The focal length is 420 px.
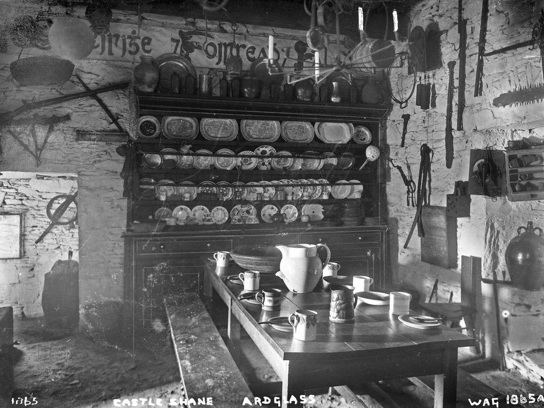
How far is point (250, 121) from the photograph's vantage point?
15.8ft

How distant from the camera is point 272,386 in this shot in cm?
258

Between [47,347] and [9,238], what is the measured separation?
1.17 m

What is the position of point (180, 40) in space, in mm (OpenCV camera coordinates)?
(-1005, -1801, 4592)

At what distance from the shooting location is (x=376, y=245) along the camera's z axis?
4798 mm

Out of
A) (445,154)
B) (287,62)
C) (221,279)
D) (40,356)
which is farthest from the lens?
(287,62)

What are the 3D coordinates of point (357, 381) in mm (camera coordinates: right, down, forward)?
(328, 678, 1593)

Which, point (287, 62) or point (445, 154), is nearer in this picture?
point (445, 154)

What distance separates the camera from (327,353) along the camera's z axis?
1.51 meters

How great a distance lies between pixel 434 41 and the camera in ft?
14.1

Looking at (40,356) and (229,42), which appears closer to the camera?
(40,356)

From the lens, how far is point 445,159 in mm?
4156

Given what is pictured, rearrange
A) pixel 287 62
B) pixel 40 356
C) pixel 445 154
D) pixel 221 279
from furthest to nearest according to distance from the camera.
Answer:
pixel 287 62, pixel 445 154, pixel 40 356, pixel 221 279

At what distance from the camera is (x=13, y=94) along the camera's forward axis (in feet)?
13.5

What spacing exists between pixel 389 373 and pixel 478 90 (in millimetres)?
2989

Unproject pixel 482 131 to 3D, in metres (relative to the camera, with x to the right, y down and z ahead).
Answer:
(1.84, -0.63, 3.63)

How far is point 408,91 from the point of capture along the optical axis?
15.6 feet

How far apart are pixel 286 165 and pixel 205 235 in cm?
131

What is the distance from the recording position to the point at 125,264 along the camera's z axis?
13.3ft

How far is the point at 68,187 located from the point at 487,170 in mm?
3968

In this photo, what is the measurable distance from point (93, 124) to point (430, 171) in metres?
3.54

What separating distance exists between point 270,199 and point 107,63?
2.27 m

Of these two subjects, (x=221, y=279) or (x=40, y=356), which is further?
(x=40, y=356)
